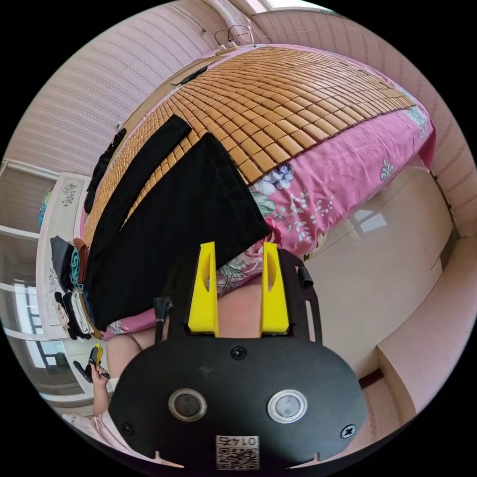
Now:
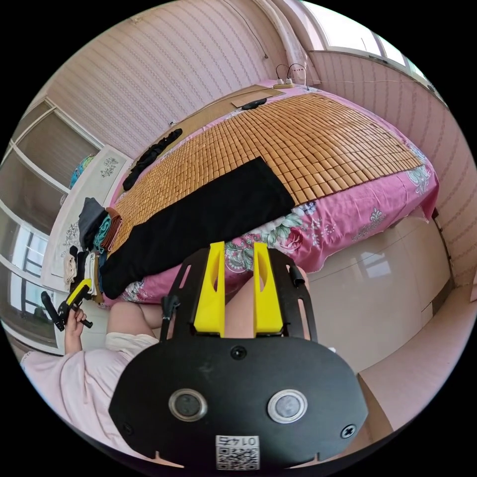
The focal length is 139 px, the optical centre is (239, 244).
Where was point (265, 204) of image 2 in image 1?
[209, 190]
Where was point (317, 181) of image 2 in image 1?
[286, 131]
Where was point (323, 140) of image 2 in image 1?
[281, 81]
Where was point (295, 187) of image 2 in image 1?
[252, 148]
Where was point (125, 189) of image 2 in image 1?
[87, 212]
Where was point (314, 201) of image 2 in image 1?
[287, 163]
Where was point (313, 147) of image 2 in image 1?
[269, 91]
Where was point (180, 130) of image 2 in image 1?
[124, 130]
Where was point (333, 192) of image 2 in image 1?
[317, 141]
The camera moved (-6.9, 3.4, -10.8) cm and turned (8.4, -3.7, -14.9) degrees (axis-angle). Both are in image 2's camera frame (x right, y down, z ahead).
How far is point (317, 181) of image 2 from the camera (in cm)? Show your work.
In image 1: (286, 131)
Lens distortion: too large to triangulate
Depth ≈ 26.3 cm
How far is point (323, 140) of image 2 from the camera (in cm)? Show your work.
In image 1: (281, 81)
Lens distortion: too large to triangulate
Depth ≈ 29.2 cm
